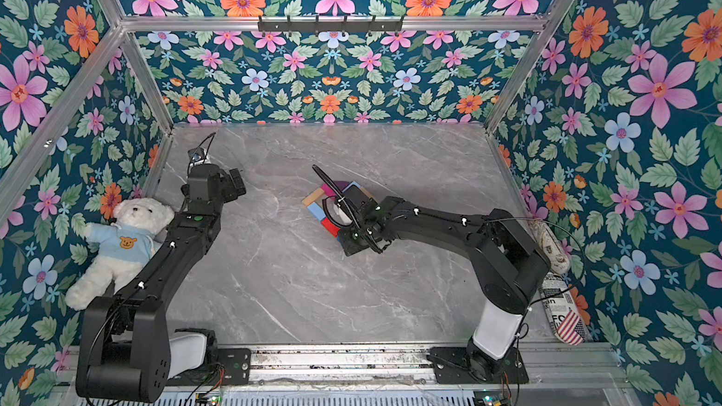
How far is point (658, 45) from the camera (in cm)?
66.8
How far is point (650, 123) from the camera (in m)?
0.685
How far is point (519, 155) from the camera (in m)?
1.110
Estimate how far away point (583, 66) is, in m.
0.848
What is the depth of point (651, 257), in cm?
68.7
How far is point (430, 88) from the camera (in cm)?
115.4
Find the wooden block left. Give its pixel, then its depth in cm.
(307, 202), 100.7 cm
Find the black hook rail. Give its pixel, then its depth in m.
(270, 22), 0.939 m
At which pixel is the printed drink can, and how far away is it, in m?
(565, 312), 0.796 m
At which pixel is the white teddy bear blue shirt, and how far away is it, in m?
(122, 244), 0.849 m
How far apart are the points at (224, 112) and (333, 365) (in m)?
0.858
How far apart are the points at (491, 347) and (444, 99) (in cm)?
79.8
